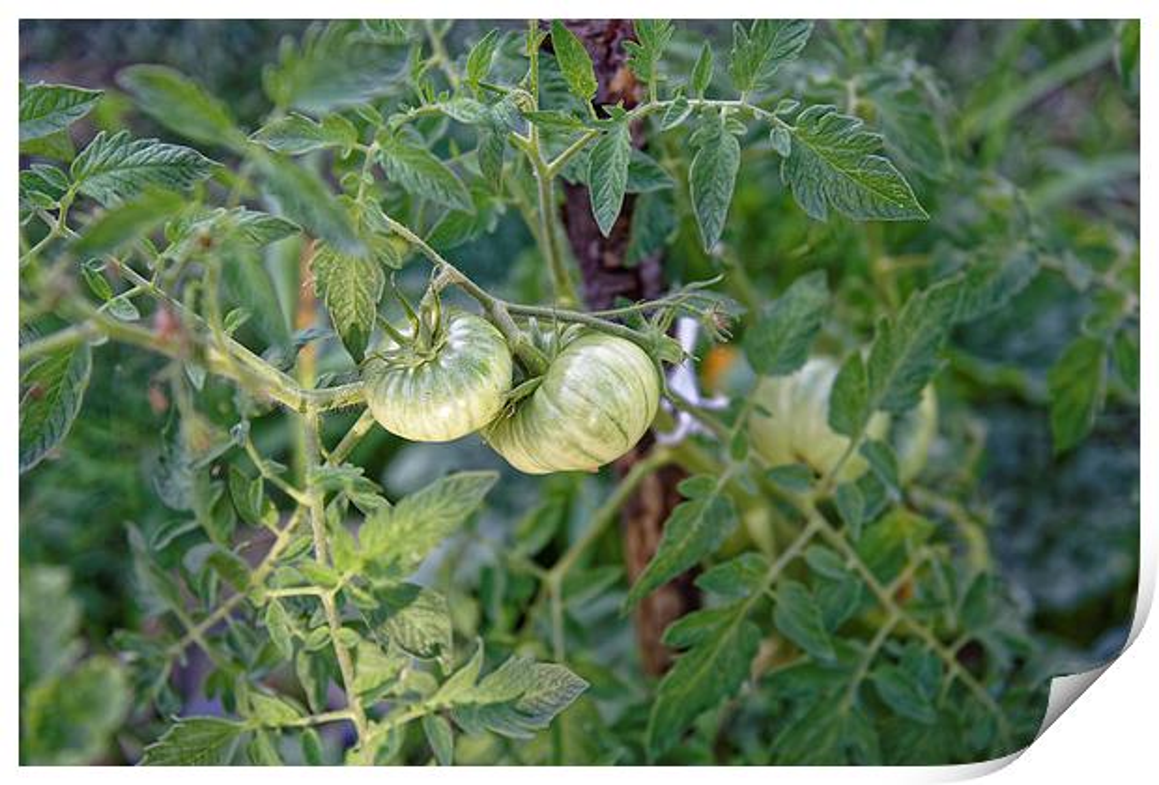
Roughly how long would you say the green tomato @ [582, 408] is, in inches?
3
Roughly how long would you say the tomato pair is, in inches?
5
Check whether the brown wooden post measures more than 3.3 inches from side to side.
no
